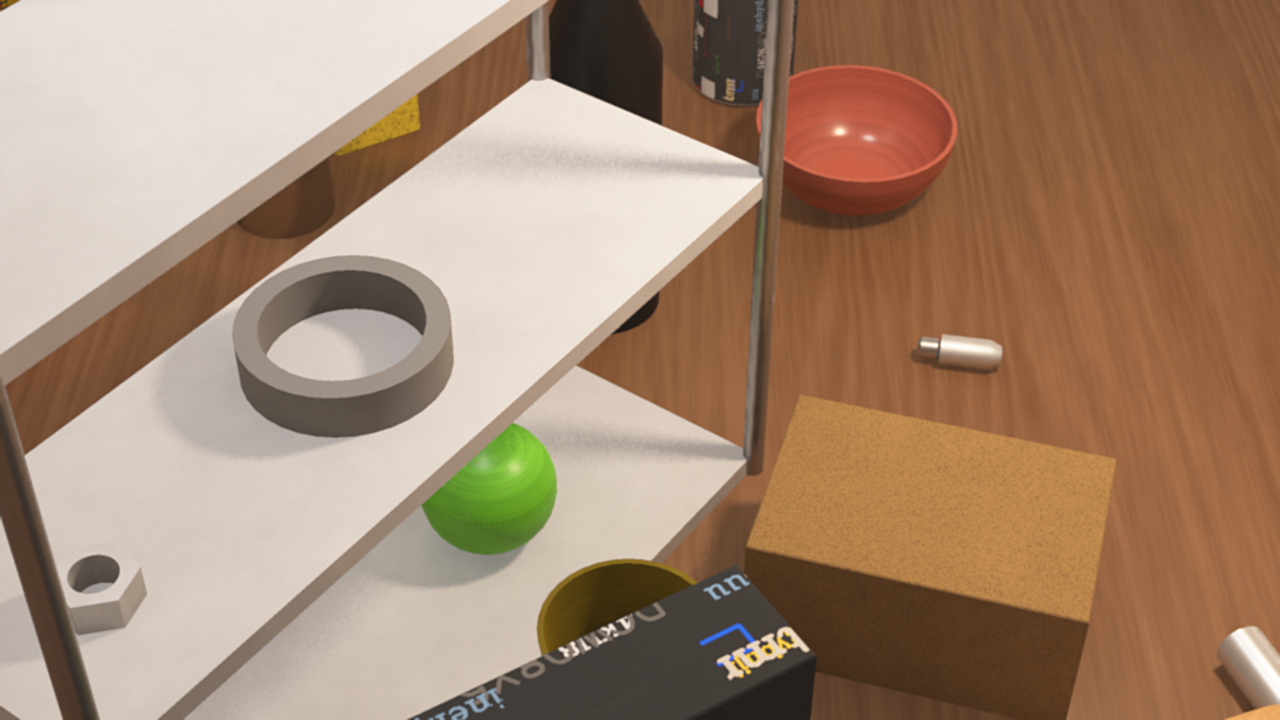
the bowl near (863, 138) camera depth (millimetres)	1391
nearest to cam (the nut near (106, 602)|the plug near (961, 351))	nut
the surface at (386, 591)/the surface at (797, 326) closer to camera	surface at (386, 591)
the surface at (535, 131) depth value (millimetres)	1046
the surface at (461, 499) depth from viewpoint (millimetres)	1052
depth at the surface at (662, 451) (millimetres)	1158
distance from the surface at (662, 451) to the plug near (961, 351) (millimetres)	203
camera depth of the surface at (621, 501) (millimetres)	1128
